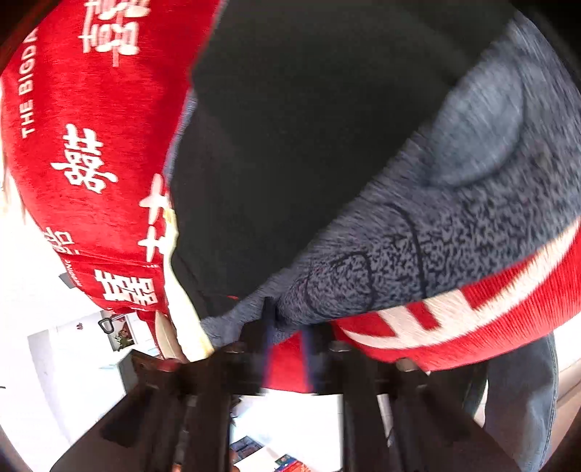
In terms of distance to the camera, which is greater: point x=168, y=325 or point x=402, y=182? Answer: point x=168, y=325
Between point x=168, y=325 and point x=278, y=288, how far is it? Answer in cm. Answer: 121.9 cm
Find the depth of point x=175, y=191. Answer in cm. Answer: 31.8 cm
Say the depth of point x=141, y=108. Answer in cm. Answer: 28.1 cm
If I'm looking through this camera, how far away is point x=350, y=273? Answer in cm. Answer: 9.1 cm
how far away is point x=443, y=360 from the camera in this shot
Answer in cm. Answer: 9.3 cm
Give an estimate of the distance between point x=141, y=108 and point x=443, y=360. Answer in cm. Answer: 51.1 cm
